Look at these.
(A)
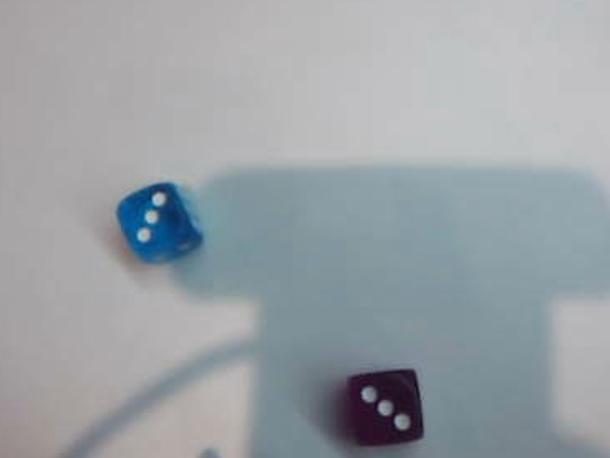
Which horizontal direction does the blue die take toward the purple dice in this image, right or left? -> right
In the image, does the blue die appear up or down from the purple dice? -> up
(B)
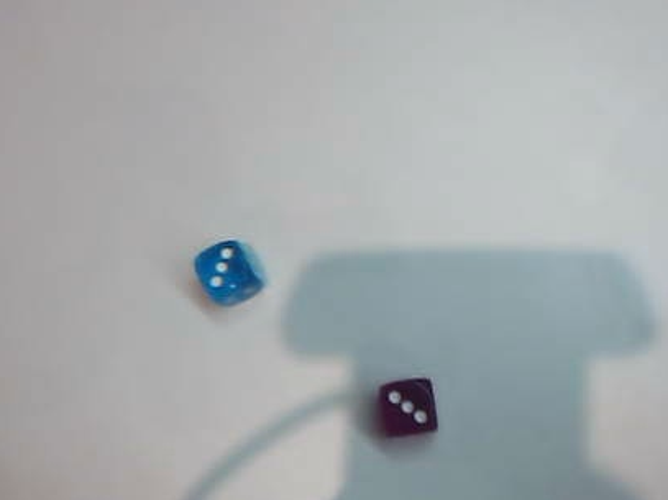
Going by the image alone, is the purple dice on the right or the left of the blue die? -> right
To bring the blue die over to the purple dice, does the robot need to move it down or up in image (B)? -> down
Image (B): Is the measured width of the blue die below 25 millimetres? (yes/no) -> yes
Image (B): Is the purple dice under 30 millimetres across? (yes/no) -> yes
